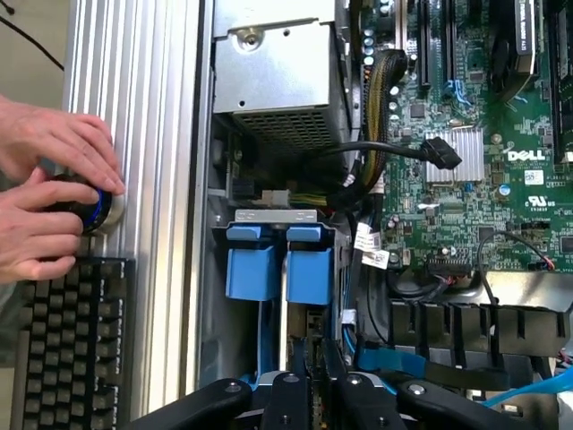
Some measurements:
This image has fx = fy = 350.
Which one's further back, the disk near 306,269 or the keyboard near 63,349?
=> Farther: the keyboard
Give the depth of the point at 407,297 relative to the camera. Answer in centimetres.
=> 28.4 cm from the camera.
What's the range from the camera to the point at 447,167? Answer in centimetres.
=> Somewhere near 23.4 cm.
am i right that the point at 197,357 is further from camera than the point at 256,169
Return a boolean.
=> false
